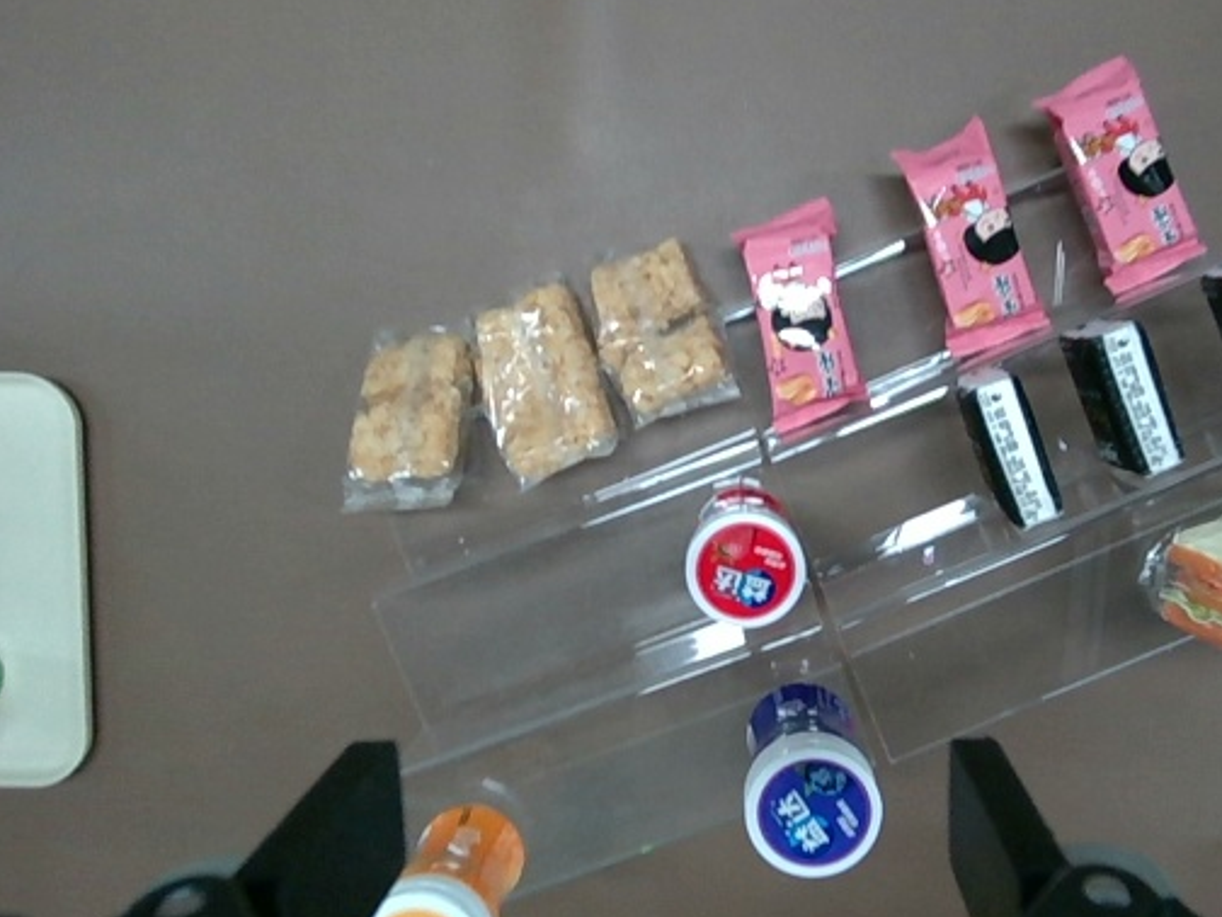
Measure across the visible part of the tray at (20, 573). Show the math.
True span ≈ 26.9 cm
Edge pixels: (25, 374), (25, 787)
Apparent span = 787 − 374 = 413 px
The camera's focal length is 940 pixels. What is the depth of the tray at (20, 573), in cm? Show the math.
Depth = focal length × true span / apparent span = 940 × 26.9 / 413 = 61.2 cm
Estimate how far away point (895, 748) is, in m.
0.598
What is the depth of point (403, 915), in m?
0.372
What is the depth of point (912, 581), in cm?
59.6
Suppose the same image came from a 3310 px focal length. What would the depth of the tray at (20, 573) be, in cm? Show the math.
Depth = focal length × true span / apparent span = 3310 × 26.9 / 413 = 215.6 cm
